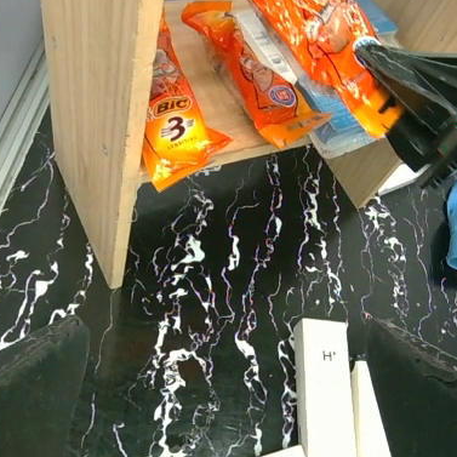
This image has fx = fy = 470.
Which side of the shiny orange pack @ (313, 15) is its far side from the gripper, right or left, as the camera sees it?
Right.
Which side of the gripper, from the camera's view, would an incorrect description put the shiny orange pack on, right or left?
Left.
